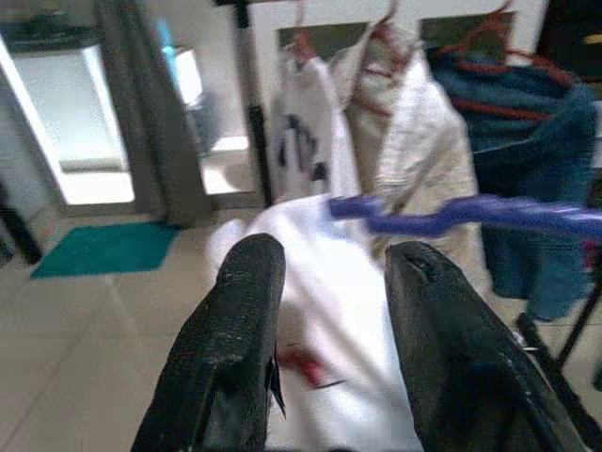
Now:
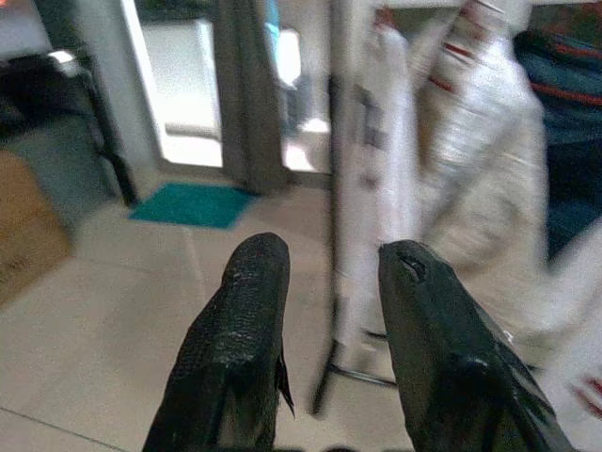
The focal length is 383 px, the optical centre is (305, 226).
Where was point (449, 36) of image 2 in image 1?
[364, 59]
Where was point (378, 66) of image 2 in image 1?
[304, 92]
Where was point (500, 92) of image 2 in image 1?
[426, 112]
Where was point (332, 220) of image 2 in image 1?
hidden
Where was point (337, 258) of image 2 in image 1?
hidden
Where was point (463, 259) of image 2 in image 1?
hidden
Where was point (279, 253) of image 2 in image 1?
on the gripper
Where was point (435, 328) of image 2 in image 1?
on the gripper
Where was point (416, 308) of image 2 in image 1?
on the gripper
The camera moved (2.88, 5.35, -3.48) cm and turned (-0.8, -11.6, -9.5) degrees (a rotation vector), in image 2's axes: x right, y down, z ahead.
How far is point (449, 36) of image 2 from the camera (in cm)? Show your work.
Match in image 1: (364, 59)
Lens distortion: small
With the camera's turn undone = (364, 59) rotated by (0.8, 11.6, 9.5) degrees = (477, 62)
Parallax in x = 477 - 449 = 28 px
Pixels from centre = 477 - 305 = 172 px
Depth = (focal length * move right - pixels from centre * move ahead) / parallax = (383 * 2.88 - 172 * (-3.48)) / 28 = (1103.04 - (-598.56)) / 28 = 1701.6 / 28 = 60.8 cm
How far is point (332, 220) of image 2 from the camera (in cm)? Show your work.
Match in image 1: hidden, so can't triangulate
Estimated depth ~ 83.3 cm
